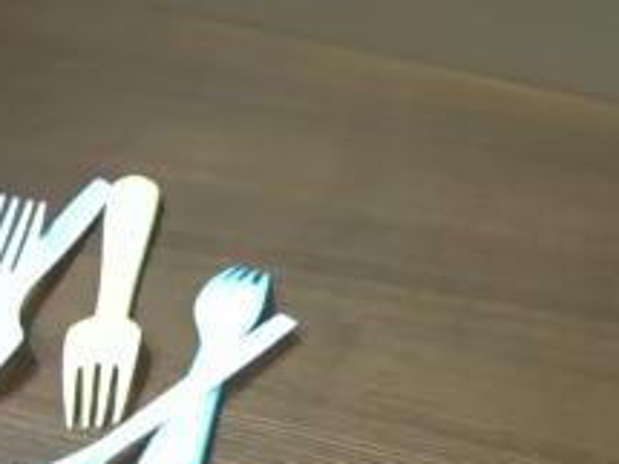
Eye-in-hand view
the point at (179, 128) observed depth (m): 0.525
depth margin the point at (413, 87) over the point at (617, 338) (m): 0.203
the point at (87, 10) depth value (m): 0.654
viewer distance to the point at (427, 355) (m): 0.374
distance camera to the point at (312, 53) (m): 0.625
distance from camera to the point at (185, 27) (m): 0.645
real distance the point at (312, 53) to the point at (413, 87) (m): 0.074
